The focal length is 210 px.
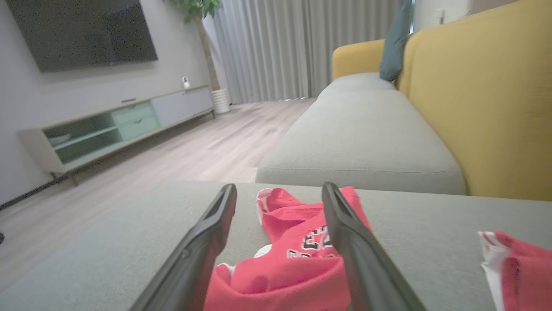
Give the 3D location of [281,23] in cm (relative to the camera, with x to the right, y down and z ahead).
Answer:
(8.6, -230.4, 326.0)

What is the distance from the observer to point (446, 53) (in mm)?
696

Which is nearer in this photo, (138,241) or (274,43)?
(138,241)

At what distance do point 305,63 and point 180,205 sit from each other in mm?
3516

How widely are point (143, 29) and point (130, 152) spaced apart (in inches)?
55.67

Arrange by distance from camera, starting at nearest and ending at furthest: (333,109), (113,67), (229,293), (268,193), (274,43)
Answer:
(229,293), (268,193), (333,109), (113,67), (274,43)

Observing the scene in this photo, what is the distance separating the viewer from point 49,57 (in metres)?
1.598

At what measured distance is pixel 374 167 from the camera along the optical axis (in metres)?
0.539

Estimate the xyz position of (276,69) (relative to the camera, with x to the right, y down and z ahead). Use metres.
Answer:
(0.006, -1.747, 3.605)

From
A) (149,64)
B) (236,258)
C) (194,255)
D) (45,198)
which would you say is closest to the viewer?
(194,255)

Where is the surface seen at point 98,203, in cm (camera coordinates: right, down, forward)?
(-116.6, 20.3, 136.0)

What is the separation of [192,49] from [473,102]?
3.589 metres

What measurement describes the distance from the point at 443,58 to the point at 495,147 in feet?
1.570

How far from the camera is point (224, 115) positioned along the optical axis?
335.7 cm

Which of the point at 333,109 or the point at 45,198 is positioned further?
the point at 45,198

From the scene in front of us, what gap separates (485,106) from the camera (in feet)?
1.460

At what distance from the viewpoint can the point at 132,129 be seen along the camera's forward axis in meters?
2.078

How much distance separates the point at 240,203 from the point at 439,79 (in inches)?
33.21

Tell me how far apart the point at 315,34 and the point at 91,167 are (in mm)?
3361

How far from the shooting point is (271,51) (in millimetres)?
3492

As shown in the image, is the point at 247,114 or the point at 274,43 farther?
the point at 274,43

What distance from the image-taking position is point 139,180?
5.213 feet

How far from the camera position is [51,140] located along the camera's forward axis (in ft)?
5.064
